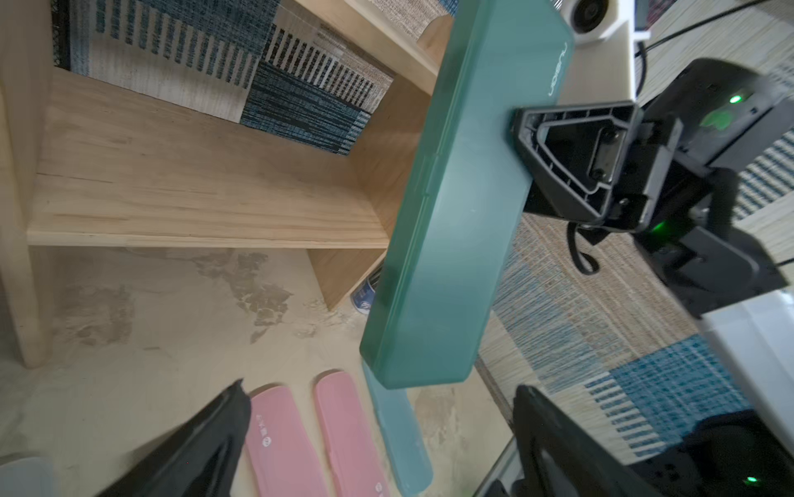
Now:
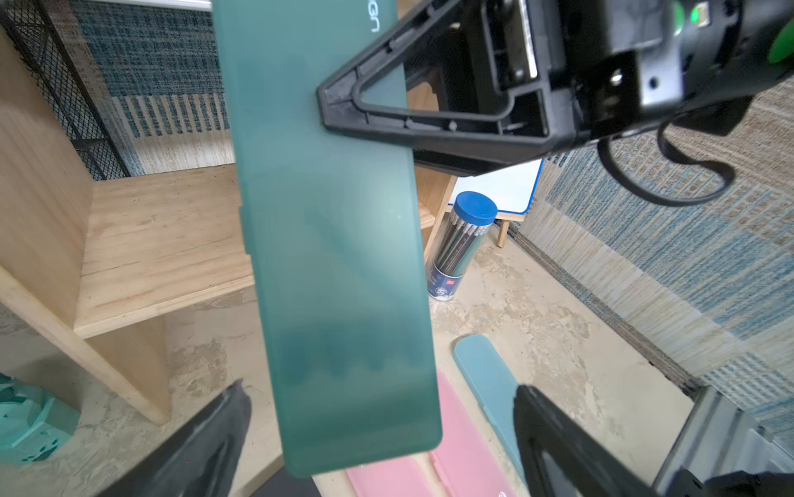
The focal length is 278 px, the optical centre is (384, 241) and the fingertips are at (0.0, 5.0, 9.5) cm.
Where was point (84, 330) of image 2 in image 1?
[37, 235]
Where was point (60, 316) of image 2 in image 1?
[23, 212]
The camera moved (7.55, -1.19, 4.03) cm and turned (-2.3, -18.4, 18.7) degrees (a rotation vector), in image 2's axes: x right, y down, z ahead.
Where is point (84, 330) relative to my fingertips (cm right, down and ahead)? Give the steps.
Same point in image 1: (37, 235)
Lens distortion: small
With the camera's turn undone = (37, 235) rotated by (2.3, 18.4, -18.7) degrees = (214, 298)
Parallax in x = 214 − 84 = 130 px
Pixels from centre = 214 − 384 = -170 px
Depth = (focal length × move right − pixels from centre × move ahead) ÷ parallax = (278 × 7.55 − (-170) × 4.03) ÷ 130 = (2098.9 − (-685.1)) ÷ 130 = 2784 ÷ 130 = 21.4 cm
Right of the camera ≈ -23.2 cm
Down from the camera ≈ 6.5 cm
Offset = (right, down, depth) − fingertips = (-23.2, 6.5, 21.4) − (0.0, 5.0, 9.5) = (-23.2, 1.5, 11.9) cm
Would the fingertips close on that exact spot? no
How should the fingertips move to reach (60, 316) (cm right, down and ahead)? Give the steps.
Same point in image 1: (23, 212)
Lens distortion: small
With the camera's turn undone = (23, 212) rotated by (2.3, 18.4, -18.7) degrees = (201, 284)
Parallax in x = 201 − 60 = 141 px
Pixels from centre = 201 − 384 = -183 px
Depth = (focal length × move right − pixels from centre × move ahead) ÷ parallax = (278 × 7.55 − (-183) × 4.03) ÷ 141 = (2098.9 − (-737.49)) ÷ 141 = 2836.39 ÷ 141 = 20.1 cm
Right of the camera ≈ -23.5 cm
Down from the camera ≈ 5.1 cm
Offset = (right, down, depth) − fingertips = (-23.5, 5.1, 20.1) − (0.0, 5.0, 9.5) = (-23.5, 0.1, 10.6) cm
Would the fingertips close on that exact spot? no
